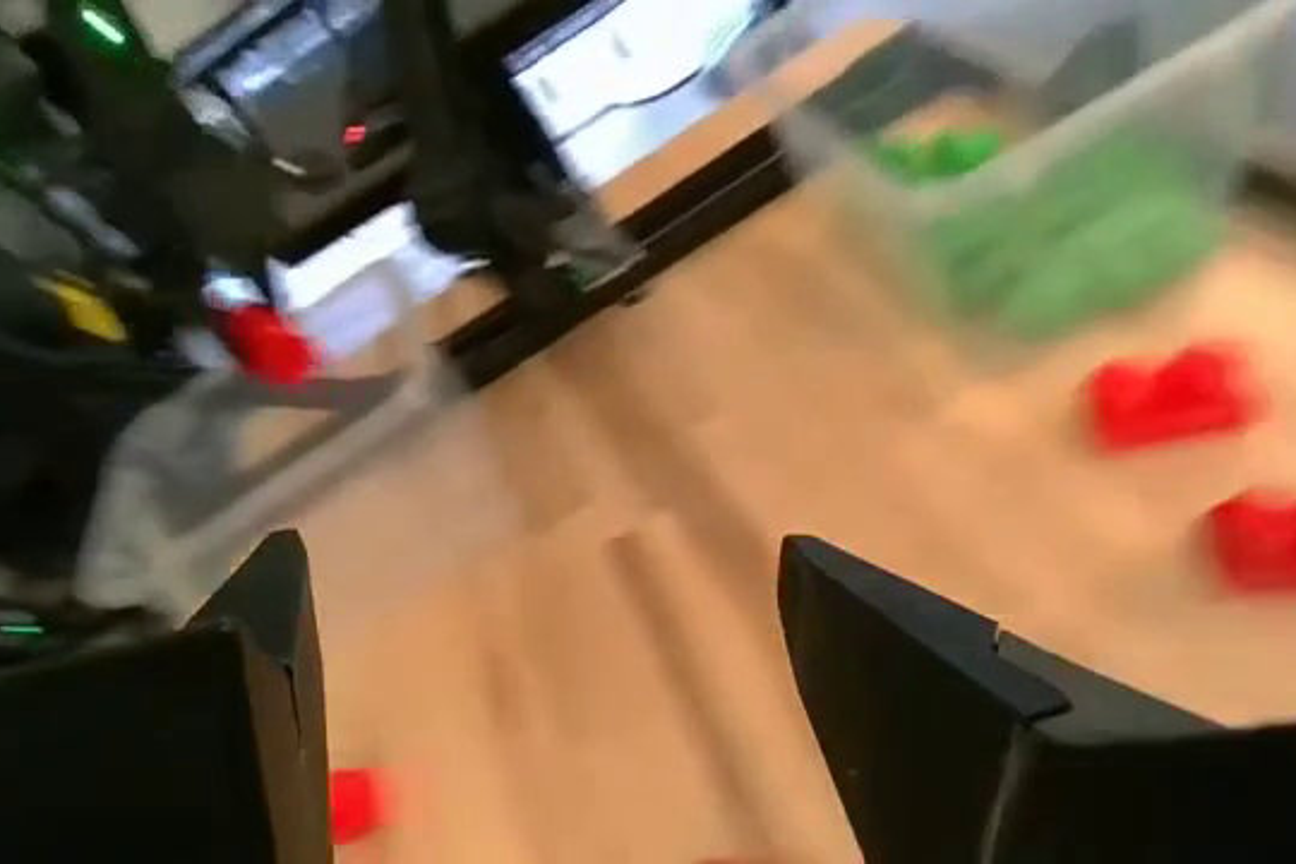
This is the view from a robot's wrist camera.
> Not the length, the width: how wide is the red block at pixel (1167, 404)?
35 millimeters
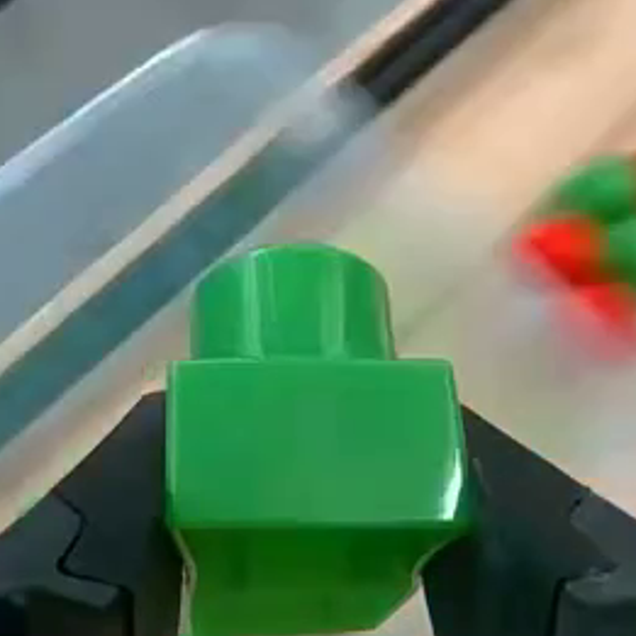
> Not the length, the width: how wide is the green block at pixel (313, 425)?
31 millimeters
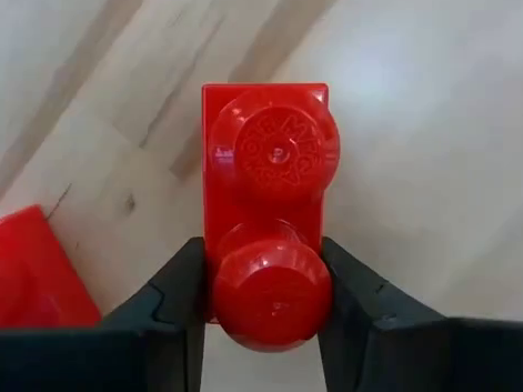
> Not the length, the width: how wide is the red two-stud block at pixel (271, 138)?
28 millimeters
